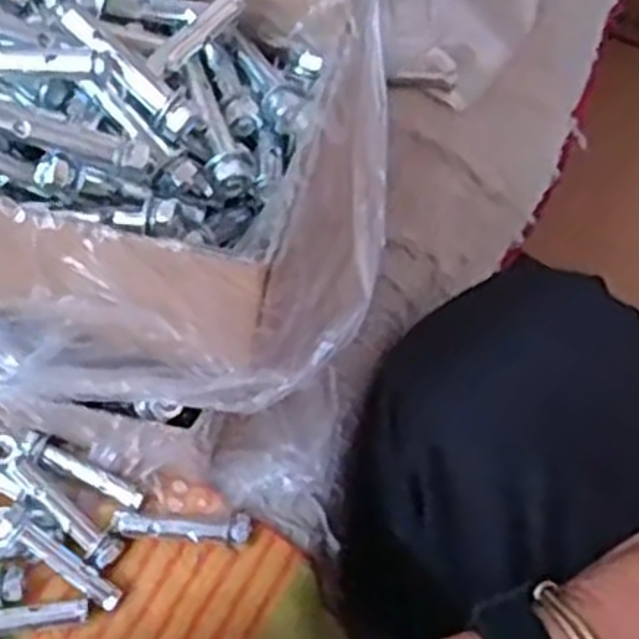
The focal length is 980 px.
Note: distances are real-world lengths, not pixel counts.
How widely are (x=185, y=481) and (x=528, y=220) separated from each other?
0.764 feet

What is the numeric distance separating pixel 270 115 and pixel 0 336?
121mm

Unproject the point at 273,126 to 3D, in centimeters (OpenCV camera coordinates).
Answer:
(-1.6, -6.6, 33.9)

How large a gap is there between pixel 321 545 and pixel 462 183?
7.83 inches

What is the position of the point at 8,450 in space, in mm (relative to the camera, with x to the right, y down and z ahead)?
(-132, 56, 407)

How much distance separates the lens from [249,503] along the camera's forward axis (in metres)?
0.417

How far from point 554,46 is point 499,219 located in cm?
10.6

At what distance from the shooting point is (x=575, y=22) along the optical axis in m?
0.556

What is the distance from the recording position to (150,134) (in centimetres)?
31.7

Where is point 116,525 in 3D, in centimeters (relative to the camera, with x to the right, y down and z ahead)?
(-8.4, 8.4, 39.8)

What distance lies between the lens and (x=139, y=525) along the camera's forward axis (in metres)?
0.399

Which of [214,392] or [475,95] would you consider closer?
[214,392]

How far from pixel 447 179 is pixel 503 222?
39 mm

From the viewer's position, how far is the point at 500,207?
0.519m

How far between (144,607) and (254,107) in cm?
20.3

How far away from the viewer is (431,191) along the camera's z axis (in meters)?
0.502

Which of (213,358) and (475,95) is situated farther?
(475,95)

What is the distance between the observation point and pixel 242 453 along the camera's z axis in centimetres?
40.7

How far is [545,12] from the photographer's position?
21.55 inches

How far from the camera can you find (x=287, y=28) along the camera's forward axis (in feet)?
1.181
